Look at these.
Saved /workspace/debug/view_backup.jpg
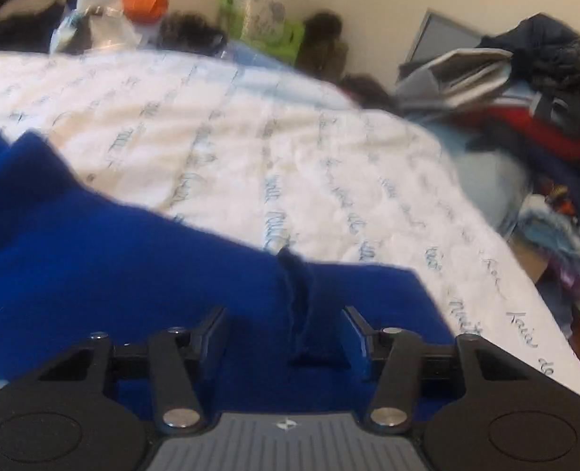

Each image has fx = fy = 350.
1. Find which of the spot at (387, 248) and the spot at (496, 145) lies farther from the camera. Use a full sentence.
In terms of distance to the camera, between the spot at (387, 248) and the spot at (496, 145) the larger belongs to the spot at (496, 145).
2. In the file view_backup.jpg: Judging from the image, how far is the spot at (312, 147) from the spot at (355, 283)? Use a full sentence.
The vector from the spot at (312, 147) to the spot at (355, 283) has a length of 199 mm.
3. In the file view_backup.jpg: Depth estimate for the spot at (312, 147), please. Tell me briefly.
The scene depth at the spot at (312, 147) is 356 mm.
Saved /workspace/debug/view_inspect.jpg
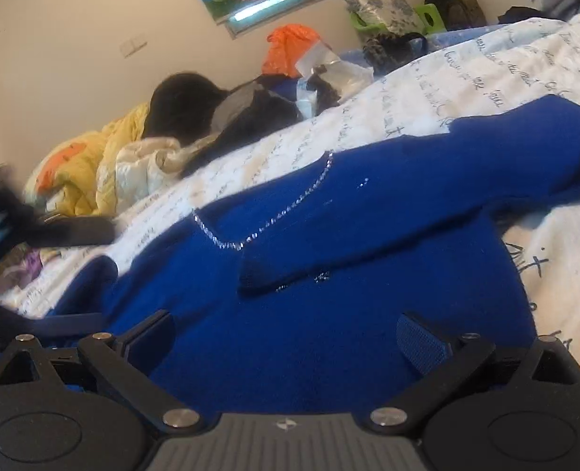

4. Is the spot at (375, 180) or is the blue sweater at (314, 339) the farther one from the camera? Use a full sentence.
Between the spot at (375, 180) and the blue sweater at (314, 339), the one lying at greater depth is the spot at (375, 180).
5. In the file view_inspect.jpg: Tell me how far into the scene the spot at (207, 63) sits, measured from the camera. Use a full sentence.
The z-distance from the camera to the spot at (207, 63) is 2034 mm.
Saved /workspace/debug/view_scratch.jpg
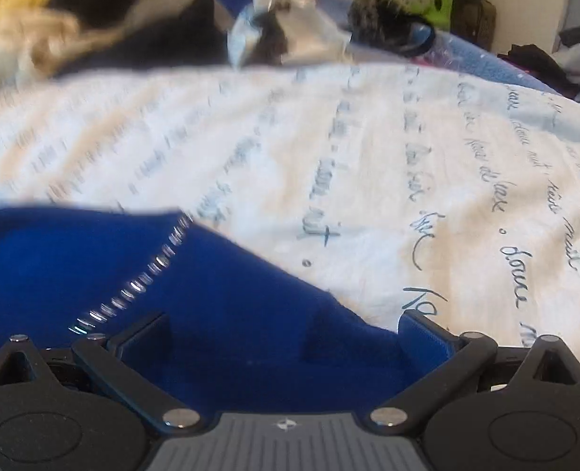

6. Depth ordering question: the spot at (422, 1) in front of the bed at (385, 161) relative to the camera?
No.
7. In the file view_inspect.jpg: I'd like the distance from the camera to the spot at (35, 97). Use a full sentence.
The estimated depth of the spot at (35, 97) from the camera is 1785 mm.
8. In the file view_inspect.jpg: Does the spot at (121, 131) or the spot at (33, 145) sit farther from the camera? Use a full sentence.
Out of the spot at (121, 131) and the spot at (33, 145), the one further from the camera is the spot at (33, 145).
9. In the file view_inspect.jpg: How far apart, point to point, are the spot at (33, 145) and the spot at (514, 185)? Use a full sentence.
Measured in 3D, the distance from the spot at (33, 145) to the spot at (514, 185) is 2607 mm.
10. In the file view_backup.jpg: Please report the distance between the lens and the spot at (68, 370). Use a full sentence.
The estimated depth of the spot at (68, 370) from the camera is 74 mm.
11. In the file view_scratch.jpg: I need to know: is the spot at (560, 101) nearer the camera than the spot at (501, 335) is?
No.
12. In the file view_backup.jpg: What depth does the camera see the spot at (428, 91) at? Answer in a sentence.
The camera's distance to the spot at (428, 91) comes out to 1192 mm.
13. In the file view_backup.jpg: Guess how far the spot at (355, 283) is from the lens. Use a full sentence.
Judging by eye, the spot at (355, 283) is 197 mm from the camera.
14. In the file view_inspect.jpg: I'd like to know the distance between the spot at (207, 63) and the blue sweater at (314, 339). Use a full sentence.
The real-world distance between the spot at (207, 63) and the blue sweater at (314, 339) is approximately 2249 mm.
